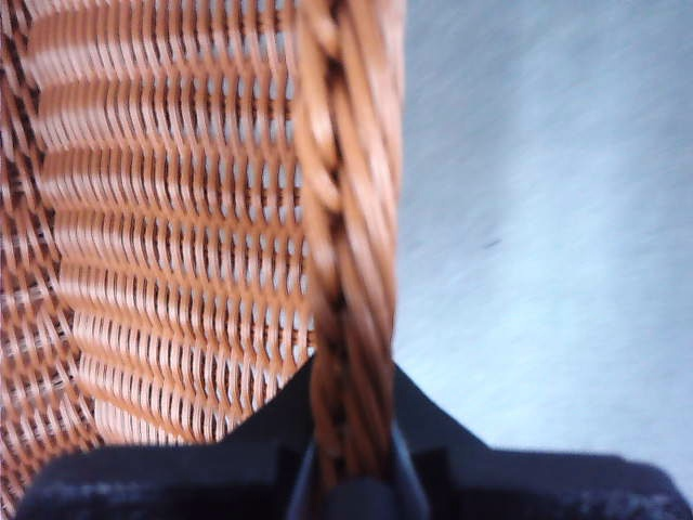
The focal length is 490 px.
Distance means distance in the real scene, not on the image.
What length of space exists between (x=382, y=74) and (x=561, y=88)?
0.294 meters

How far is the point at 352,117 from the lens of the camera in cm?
7.4

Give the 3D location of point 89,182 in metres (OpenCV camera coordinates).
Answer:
(-0.112, -0.032, 0.207)

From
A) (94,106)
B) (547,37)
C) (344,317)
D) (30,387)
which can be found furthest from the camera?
(547,37)

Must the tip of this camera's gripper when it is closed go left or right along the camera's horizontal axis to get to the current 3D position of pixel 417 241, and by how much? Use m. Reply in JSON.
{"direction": "right", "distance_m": 0.043}

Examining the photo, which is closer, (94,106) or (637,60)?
(94,106)

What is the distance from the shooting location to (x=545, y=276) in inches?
13.14

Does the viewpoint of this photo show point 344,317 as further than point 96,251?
No

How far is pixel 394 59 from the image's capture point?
0.240 ft

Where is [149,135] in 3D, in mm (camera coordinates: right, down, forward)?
(-80, -48, 191)

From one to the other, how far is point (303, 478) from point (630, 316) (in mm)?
327

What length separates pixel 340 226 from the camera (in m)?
0.079

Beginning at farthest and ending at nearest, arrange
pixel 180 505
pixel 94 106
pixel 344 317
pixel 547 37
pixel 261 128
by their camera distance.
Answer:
1. pixel 547 37
2. pixel 94 106
3. pixel 261 128
4. pixel 344 317
5. pixel 180 505

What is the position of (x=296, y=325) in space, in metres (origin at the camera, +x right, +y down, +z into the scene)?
(-0.021, 0.024, 0.175)

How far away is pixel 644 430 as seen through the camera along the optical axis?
1.125ft

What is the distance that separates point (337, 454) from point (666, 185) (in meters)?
0.331

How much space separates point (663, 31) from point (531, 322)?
208 mm

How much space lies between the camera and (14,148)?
8.46 inches

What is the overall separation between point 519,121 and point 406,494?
0.298m

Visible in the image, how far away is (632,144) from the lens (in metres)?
0.324

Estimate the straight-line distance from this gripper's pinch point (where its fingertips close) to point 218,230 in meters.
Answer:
0.081

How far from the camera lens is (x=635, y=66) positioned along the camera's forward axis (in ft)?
1.049

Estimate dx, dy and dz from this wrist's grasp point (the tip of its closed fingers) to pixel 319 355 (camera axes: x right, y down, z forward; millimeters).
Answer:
(-6, -9, -49)

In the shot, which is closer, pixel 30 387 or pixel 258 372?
pixel 258 372

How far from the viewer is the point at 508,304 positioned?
33.6 centimetres

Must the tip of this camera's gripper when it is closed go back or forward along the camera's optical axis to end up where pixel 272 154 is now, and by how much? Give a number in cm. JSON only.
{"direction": "forward", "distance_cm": 3.8}

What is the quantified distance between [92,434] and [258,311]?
0.118 meters
